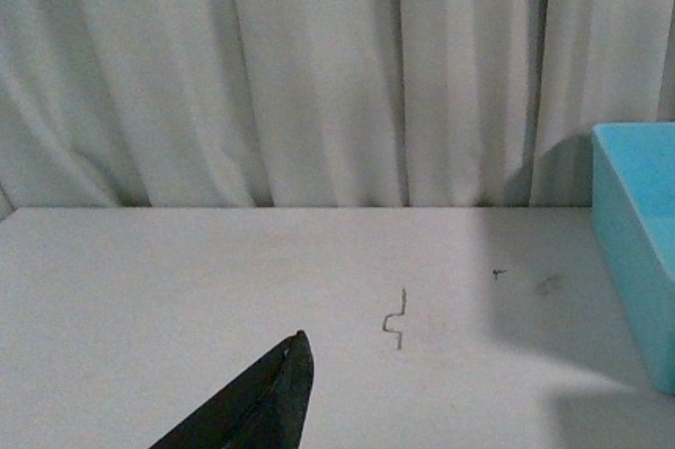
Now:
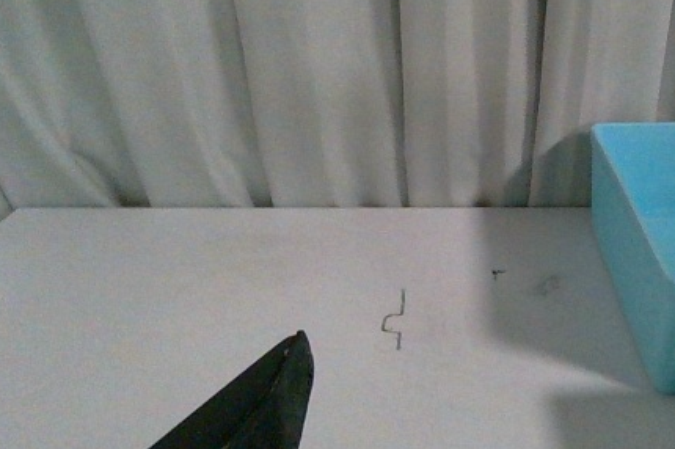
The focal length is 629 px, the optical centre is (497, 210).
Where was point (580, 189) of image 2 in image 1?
[581, 189]
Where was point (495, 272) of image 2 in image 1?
[496, 272]
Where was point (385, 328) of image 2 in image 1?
[386, 328]
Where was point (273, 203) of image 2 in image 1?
[275, 203]
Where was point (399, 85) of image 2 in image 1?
[400, 85]
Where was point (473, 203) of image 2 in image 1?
[474, 203]
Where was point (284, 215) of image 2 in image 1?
[285, 215]
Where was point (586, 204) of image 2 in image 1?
[587, 204]
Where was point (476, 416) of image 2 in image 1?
[477, 416]
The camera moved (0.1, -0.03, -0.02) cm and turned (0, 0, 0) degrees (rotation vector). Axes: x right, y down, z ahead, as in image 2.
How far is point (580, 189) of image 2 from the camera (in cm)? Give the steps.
In image 1: (581, 189)
Lens distortion: small
Without the rotation = (581, 189) rotated by (0, 0, 0) degrees = (581, 189)
Shift in x = 581 − 580 = 1 px, too small to triangulate
Estimated depth ≈ 61.4 cm
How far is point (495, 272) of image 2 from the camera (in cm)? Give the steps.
In image 1: (496, 272)
Lens distortion: small
Without the rotation = (496, 272) rotated by (0, 0, 0) degrees = (496, 272)
Shift in x = 496 − 495 = 1 px, too small to triangulate
Estimated depth ≈ 53.3 cm
